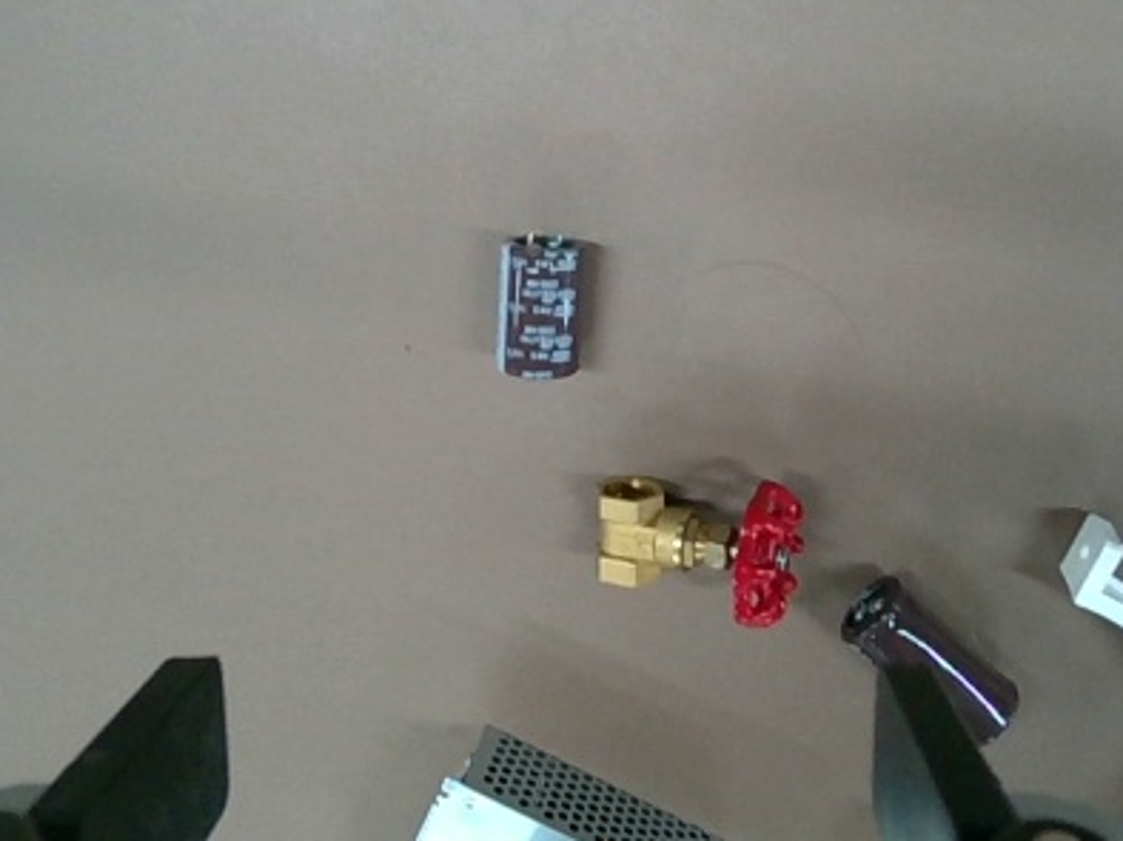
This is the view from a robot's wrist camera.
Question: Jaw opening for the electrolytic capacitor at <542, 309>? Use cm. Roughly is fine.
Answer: ~3 cm.

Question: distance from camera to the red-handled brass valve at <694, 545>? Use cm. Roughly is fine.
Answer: ~39 cm.

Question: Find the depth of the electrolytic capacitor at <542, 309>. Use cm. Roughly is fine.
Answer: ~38 cm.

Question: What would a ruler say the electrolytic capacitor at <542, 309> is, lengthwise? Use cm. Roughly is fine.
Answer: ~5 cm.

